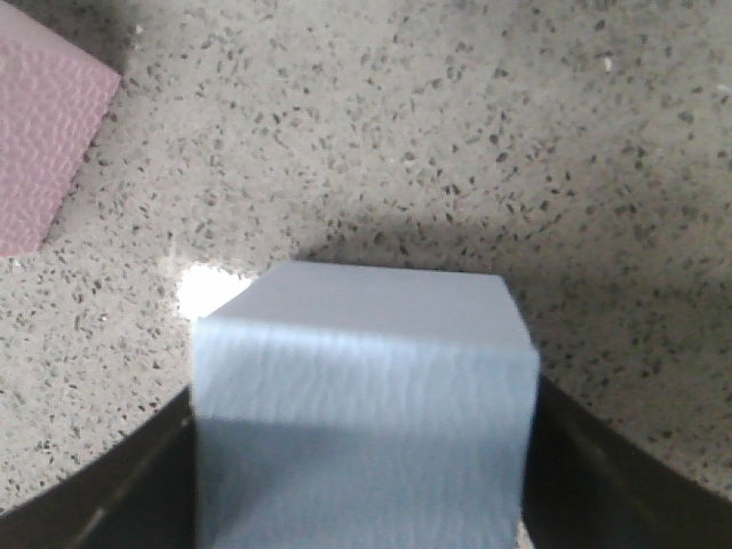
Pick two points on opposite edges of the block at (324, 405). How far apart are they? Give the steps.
Actual size ≈ 5.8 cm
Edge pixels: (192, 405), (535, 405)
Apparent size = 535 − 192 = 343 px
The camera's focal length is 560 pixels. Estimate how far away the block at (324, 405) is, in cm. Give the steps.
Distance = focal length × actual size / apparent size = 560 × 5.8 / 343 = 9.5 cm
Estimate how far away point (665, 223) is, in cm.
14.4
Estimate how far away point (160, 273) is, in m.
0.166
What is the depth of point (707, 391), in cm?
14.8
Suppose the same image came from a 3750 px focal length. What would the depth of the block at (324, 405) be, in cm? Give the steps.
Distance = focal length × actual size / apparent size = 3750 × 5.8 / 343 = 63.4 cm
